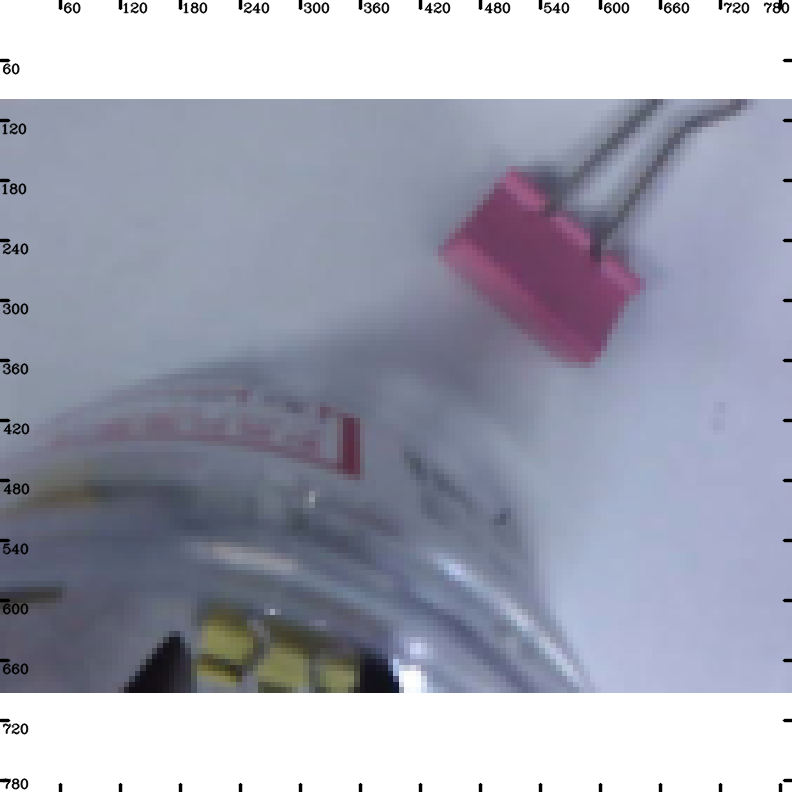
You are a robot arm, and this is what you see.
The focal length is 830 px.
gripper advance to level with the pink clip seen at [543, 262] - 42 millimetres.
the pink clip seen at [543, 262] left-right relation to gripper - Right.
